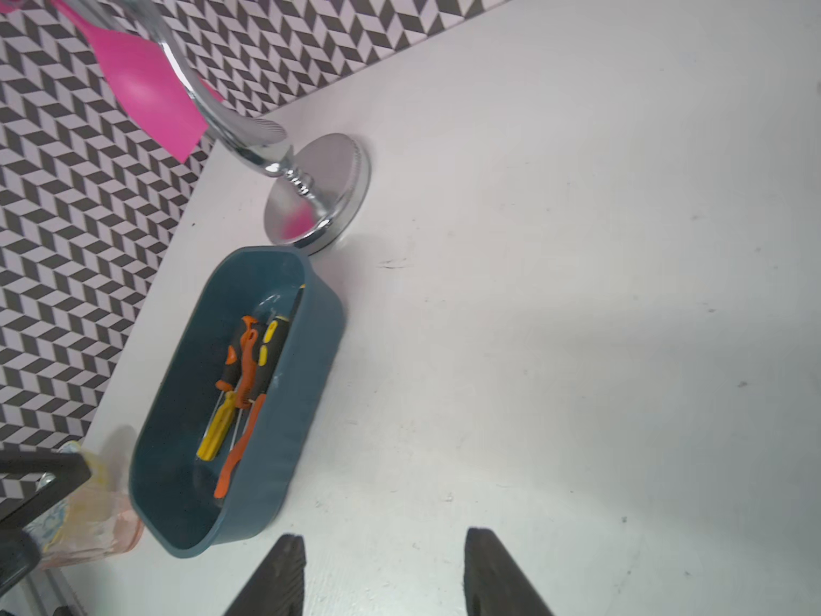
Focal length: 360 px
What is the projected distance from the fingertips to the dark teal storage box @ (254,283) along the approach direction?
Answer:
30.9cm.
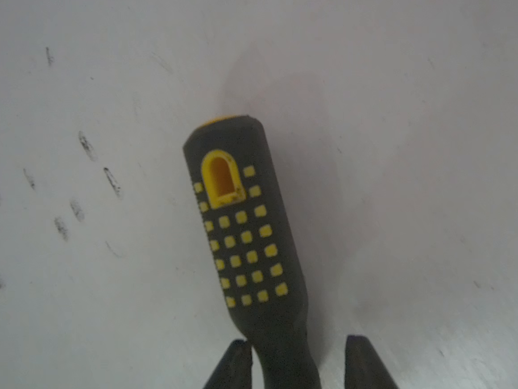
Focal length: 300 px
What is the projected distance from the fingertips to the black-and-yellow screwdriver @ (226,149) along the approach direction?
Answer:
1.7cm.
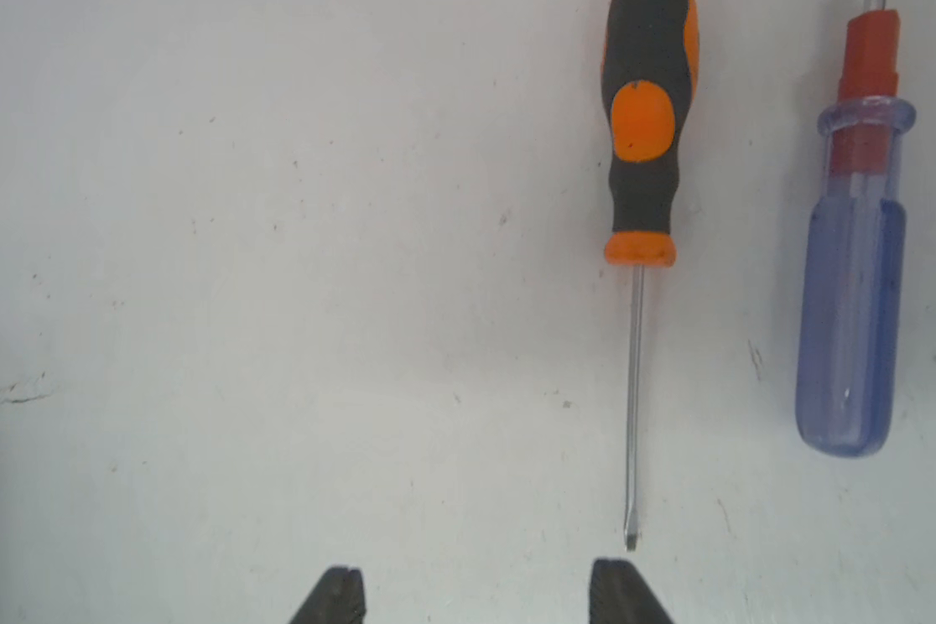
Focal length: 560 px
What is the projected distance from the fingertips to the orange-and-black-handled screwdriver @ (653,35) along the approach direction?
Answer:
9.6cm.
